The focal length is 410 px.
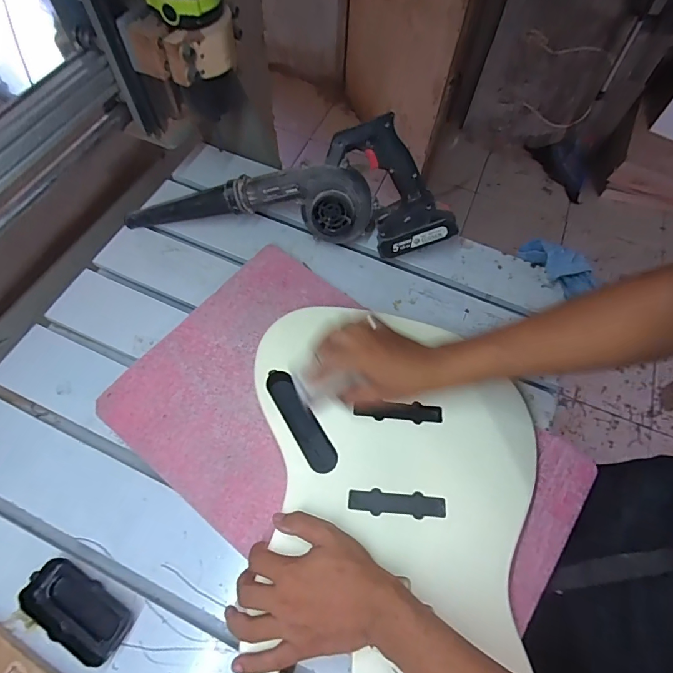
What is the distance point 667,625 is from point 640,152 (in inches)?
71.76

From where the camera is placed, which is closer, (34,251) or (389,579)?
(389,579)

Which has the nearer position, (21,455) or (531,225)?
(21,455)

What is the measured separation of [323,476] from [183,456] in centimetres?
17.3

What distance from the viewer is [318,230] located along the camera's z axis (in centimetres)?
59.5

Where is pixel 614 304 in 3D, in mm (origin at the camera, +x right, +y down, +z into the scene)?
(249, -28, 371)

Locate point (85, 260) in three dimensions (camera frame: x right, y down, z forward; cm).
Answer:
(-52.8, -16.1, 87.1)

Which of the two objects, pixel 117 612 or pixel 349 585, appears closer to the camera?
pixel 349 585

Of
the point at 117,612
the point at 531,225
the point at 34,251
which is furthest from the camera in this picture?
the point at 531,225

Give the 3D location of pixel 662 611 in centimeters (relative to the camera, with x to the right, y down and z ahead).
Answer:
(30.3, 25.6, 38.5)

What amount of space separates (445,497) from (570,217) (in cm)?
174.8

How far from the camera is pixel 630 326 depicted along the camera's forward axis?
36.2cm

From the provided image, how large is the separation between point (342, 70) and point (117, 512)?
7.028 feet

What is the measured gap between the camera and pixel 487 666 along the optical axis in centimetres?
30.6

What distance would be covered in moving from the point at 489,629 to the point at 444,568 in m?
0.062

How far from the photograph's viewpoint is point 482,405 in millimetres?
488

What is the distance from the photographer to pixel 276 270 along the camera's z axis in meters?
0.611

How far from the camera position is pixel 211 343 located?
1.834 feet

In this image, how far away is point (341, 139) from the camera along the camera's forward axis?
0.540m

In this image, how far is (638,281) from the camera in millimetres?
368

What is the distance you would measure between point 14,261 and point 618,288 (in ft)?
3.109

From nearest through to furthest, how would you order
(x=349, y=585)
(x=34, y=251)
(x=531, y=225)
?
1. (x=349, y=585)
2. (x=34, y=251)
3. (x=531, y=225)

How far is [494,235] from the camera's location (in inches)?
70.76
